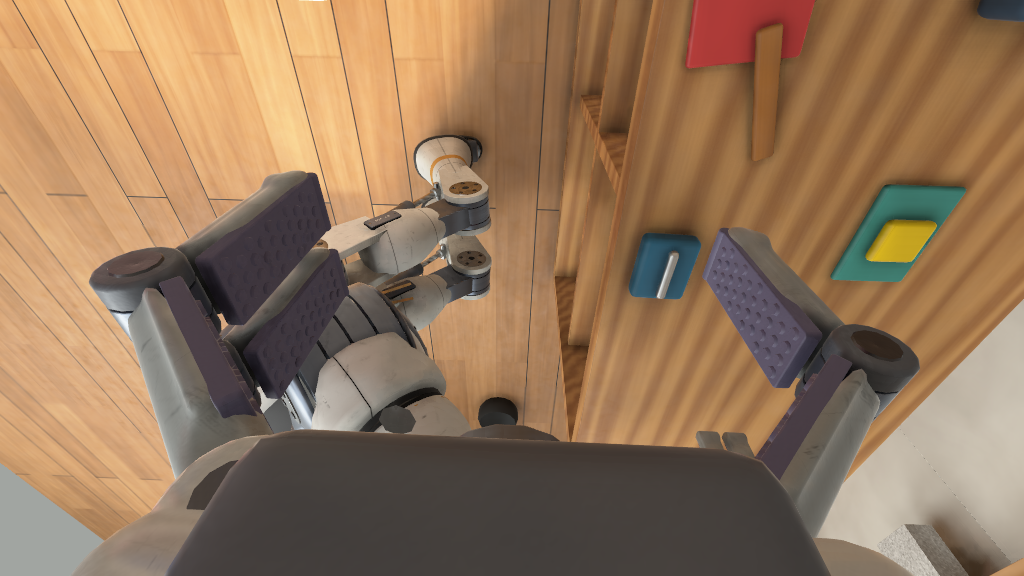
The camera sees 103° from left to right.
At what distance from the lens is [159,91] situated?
1.106 metres

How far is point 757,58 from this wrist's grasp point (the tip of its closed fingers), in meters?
0.390

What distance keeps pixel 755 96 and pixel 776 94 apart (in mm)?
19

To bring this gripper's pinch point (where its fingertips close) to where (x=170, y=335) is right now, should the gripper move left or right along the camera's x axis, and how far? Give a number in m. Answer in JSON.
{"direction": "left", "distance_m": 0.057}

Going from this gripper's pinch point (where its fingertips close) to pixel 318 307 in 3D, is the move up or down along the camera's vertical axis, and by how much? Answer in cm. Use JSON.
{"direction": "down", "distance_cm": 2.0}

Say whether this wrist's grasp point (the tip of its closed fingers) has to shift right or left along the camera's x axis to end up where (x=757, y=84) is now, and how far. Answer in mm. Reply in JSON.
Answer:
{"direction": "right", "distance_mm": 234}

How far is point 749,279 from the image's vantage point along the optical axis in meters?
0.109

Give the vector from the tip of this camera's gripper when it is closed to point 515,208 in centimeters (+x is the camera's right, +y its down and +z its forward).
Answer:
(0.8, -23.5, 114.7)

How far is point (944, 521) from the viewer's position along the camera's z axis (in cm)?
152.6

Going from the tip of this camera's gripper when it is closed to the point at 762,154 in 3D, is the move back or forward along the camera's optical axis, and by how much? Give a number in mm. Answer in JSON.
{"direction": "forward", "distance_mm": 306}

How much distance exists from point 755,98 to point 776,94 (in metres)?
0.019

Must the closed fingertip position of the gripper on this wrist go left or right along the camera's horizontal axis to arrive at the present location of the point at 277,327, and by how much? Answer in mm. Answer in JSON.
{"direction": "left", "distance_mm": 63}

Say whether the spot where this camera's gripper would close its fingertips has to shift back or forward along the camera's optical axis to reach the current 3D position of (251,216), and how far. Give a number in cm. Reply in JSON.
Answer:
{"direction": "back", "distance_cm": 3.6}

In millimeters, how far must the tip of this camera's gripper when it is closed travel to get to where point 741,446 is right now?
371

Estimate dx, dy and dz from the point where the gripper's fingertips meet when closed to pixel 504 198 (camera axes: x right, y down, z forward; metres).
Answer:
(-0.026, -0.262, 1.128)

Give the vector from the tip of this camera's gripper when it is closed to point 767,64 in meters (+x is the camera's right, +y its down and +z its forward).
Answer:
(0.236, -0.195, 0.250)

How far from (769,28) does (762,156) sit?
0.407 ft

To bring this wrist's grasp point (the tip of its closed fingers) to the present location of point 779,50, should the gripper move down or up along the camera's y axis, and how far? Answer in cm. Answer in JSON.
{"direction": "up", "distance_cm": 20.3}

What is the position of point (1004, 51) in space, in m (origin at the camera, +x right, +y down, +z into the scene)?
(0.461, -0.222, 0.383)

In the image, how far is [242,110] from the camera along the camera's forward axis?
112.9 centimetres
